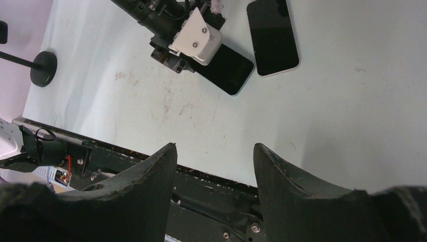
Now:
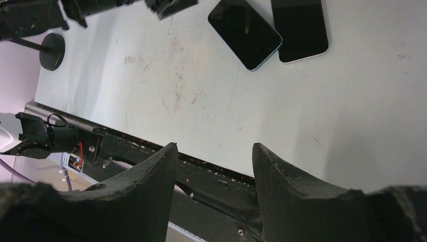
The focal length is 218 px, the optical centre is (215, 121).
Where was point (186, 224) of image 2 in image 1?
[173, 232]
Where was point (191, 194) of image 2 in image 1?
[178, 201]
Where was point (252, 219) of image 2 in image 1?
[236, 222]
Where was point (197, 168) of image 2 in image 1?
[184, 175]
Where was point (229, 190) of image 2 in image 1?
[214, 195]
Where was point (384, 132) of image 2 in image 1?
[349, 135]
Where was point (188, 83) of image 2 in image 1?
[175, 96]
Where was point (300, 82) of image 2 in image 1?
[276, 93]
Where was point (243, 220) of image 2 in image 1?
[228, 223]
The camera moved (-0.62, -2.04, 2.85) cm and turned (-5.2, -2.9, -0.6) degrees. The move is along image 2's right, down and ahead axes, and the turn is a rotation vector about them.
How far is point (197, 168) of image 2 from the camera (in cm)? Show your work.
In image 1: (184, 175)
Lens distortion: small
Without the rotation = (184, 175) rotated by (5.2, 2.9, 0.6) degrees = (195, 154)
Shift in y = 154 - 168 = -14 px
Pixels from centre = 154 - 121 = 33 px
Depth = (focal length * move down - pixels from centre * move ahead) / shift = (218 * (-2.04) - 33 * 2.85) / (-14) = (-444.72 - 94.05) / (-14) = -538.77 / (-14) = 38.5 cm
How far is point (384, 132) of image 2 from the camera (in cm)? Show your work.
In image 1: (349, 135)
Lens distortion: small
Without the rotation = (349, 135) rotated by (5.2, 2.9, 0.6) degrees = (364, 117)
Shift in x = 364 - 384 = -20 px
Pixels from centre = 364 - 215 = 149 px
Depth = (focal length * move right - pixels from centre * move ahead) / shift = (218 * (-0.62) - 149 * 2.85) / (-20) = (-135.16 - 424.65) / (-20) = -559.81 / (-20) = 28.0 cm
